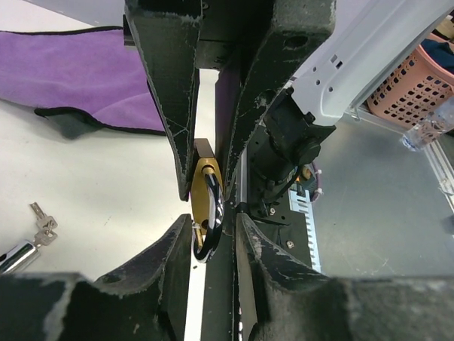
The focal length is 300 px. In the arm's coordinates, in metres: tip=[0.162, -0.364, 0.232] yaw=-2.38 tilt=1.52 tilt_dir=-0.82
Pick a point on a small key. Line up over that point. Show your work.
Small key: at (46, 222)
Spot straight below the gripper: (213, 218)
Offset right in the picture ≈ -0.130 m
Offset up in the picture ≈ 0.087 m
Picture right, in the arm's axes = (cos(yaw), sin(yaw)) = (cos(-2.38), sin(-2.38)) = (-0.724, -0.690)
Picture up, in the arm's axes = (-sin(yaw), cos(yaw)) = (0.690, -0.724)
Move = offset right * picture right + offset up * picture up = -0.130 * (-0.724, -0.690) + 0.087 * (0.690, -0.724) = (0.154, 0.027) m
Target = tip + move = (0.162, -0.364) + (0.154, 0.027) = (0.316, -0.337) m
Length of the move = sqrt(0.154^2 + 0.027^2) = 0.156 m
Already lined up (within 0.02 m)? 0.156 >= 0.02, so no
